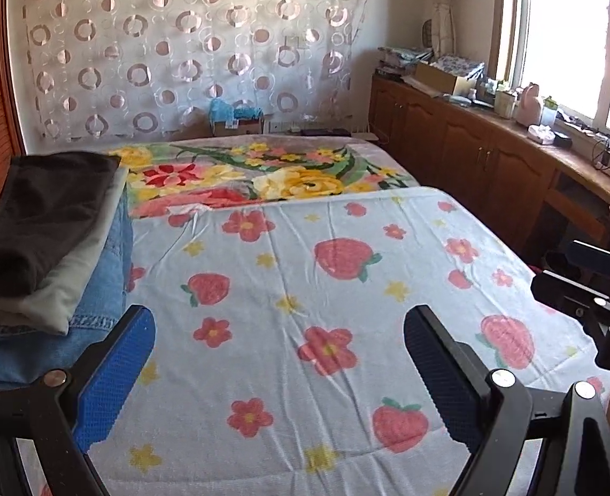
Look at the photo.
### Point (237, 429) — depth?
Approx. 0.20 metres

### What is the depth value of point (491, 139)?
Approx. 1.23 metres

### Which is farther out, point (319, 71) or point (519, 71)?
Point (319, 71)

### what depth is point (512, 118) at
Approx. 1.33 metres

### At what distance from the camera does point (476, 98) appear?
Approx. 1.47 metres

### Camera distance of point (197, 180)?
Approx. 1.04 metres

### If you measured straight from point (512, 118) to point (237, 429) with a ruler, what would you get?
Approx. 1.74 metres

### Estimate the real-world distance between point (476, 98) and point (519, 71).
Approx. 0.34 metres

